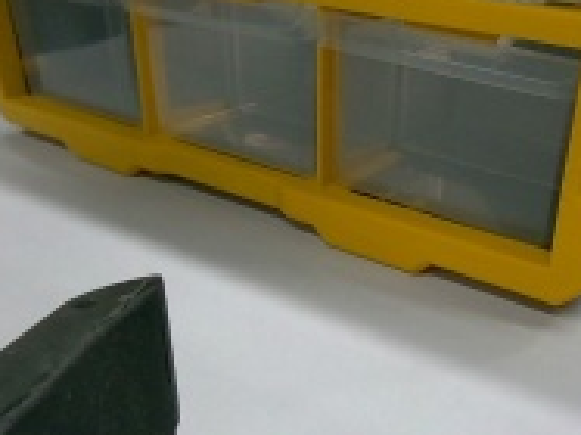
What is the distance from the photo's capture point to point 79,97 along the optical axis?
444mm

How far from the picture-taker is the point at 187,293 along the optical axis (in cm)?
29.5

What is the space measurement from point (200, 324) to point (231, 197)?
124 mm

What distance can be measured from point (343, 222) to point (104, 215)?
128 mm

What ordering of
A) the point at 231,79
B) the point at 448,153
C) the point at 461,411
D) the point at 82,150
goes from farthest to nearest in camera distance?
the point at 82,150 → the point at 231,79 → the point at 448,153 → the point at 461,411

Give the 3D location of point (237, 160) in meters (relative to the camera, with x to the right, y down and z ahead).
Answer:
(-0.025, -0.030, 0.367)

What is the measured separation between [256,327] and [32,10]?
274 millimetres

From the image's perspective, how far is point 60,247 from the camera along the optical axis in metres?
0.338

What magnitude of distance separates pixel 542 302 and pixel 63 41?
1.037 ft

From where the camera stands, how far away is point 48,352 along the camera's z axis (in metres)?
0.078

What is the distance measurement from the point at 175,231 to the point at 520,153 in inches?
6.80

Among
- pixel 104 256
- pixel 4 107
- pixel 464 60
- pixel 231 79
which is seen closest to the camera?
pixel 464 60

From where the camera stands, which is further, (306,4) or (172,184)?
(172,184)

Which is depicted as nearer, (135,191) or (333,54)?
(333,54)

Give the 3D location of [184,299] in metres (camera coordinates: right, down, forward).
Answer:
(-0.042, 0.034, 0.290)

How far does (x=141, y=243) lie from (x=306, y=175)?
0.274 feet

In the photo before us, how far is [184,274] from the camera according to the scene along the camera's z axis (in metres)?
0.309

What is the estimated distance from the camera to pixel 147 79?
1.275 feet

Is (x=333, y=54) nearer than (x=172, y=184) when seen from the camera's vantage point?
Yes

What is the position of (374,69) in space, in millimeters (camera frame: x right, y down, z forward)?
(37, -64, 294)

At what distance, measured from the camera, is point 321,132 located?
1.038ft

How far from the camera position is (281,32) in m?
0.304

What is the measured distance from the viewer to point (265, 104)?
0.345 meters
